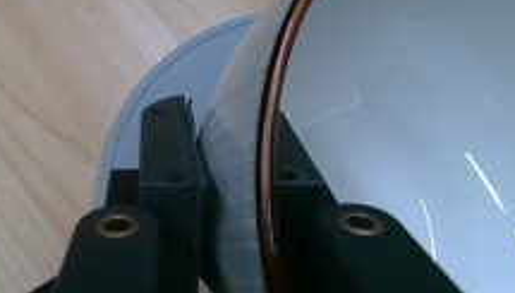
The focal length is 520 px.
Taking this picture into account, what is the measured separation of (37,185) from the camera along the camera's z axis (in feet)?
0.564

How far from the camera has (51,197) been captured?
0.561 feet

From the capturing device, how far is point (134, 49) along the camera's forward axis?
20.1cm

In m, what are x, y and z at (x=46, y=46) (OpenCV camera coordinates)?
(-0.083, -0.039, 0.194)

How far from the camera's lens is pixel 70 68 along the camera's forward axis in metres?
0.192

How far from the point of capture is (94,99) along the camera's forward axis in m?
0.189

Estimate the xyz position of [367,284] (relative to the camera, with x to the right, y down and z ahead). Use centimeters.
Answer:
(1.2, 1.5, 6.1)

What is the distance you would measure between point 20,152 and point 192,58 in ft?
0.239

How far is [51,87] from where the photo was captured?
0.188m

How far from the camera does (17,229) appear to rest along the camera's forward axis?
165 millimetres

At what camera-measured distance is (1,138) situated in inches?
6.93

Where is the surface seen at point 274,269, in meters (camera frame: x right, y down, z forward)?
(0.002, 0.016, 0.071)

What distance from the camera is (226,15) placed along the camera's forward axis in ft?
0.707
